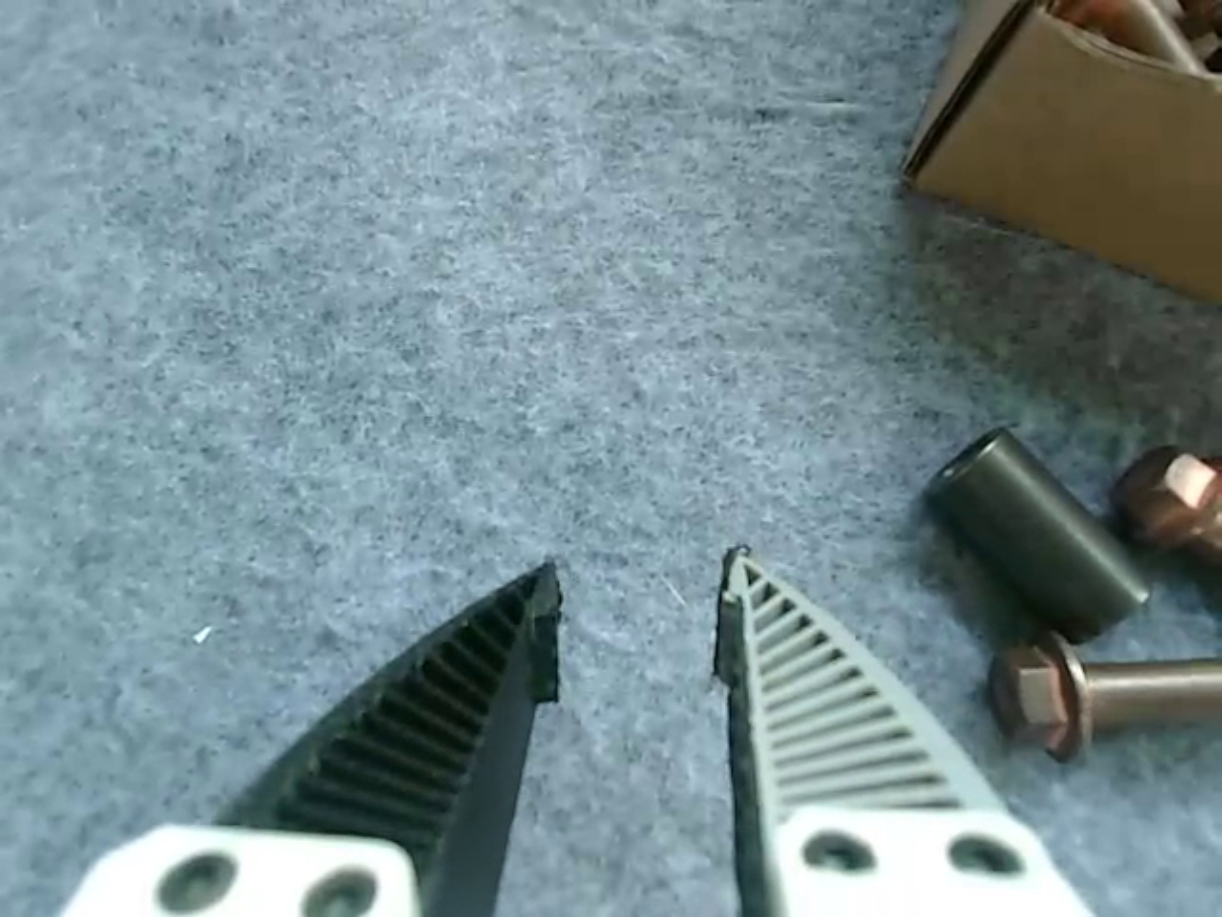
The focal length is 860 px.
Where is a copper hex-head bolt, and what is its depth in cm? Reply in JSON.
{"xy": [1169, 495], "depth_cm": 13.8}
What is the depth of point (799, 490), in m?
0.152
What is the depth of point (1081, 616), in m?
0.136
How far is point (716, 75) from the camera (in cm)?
17.0
